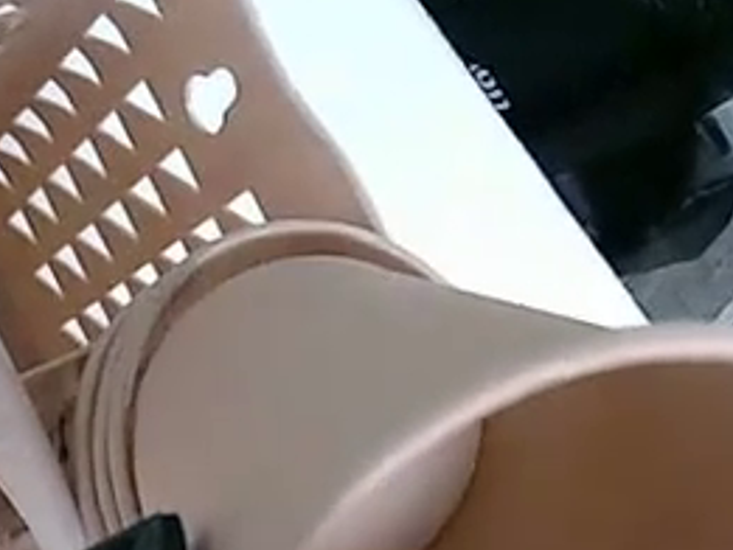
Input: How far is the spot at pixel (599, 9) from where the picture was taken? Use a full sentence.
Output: Relative to the camera, the spot at pixel (599, 9) sits at a depth of 0.732 metres.
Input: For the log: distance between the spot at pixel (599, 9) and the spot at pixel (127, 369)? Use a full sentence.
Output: Measured in 3D, the distance from the spot at pixel (599, 9) to the spot at pixel (127, 369) is 0.600 metres.
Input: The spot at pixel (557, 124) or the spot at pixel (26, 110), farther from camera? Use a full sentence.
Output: Of the spot at pixel (557, 124) and the spot at pixel (26, 110), the one sitting further away is the spot at pixel (557, 124).
